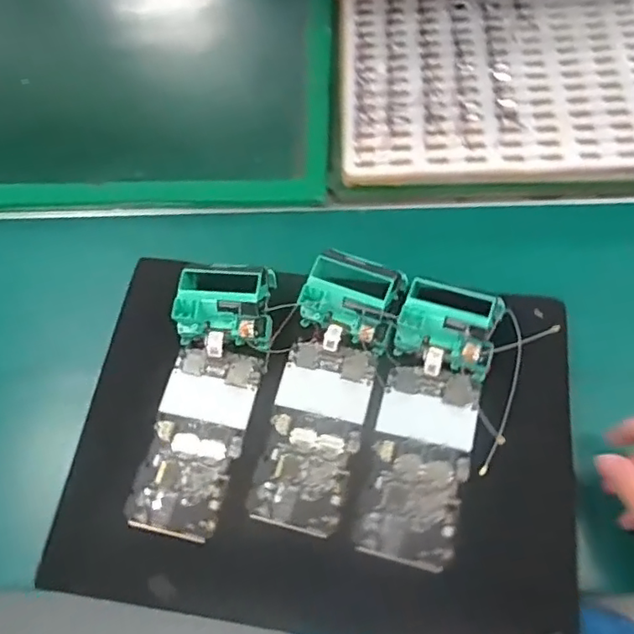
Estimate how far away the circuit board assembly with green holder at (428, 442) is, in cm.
41.2
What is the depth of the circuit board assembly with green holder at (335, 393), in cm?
42.7
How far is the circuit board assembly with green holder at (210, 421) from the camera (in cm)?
43.2
